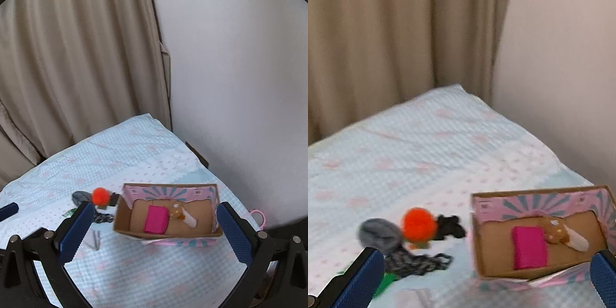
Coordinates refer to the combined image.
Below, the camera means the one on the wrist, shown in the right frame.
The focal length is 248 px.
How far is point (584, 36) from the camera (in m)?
0.595
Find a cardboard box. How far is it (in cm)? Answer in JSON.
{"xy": [492, 252], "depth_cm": 53.1}
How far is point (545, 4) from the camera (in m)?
0.630
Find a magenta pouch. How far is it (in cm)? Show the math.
Pixel: (529, 247)
Opposite edges: (513, 248), (546, 246)
Size in the image = √((546 - 513)² + (248 - 246)²) = 33 px
Actual size ≈ 7.1 cm
Distance = focal length × actual size / size in the image = 248 × 7.1 / 33 = 53.4 cm
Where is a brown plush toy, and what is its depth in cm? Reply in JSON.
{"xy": [558, 234], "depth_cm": 53.0}
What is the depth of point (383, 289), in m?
0.462
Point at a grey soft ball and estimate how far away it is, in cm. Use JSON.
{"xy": [379, 232], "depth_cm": 47.8}
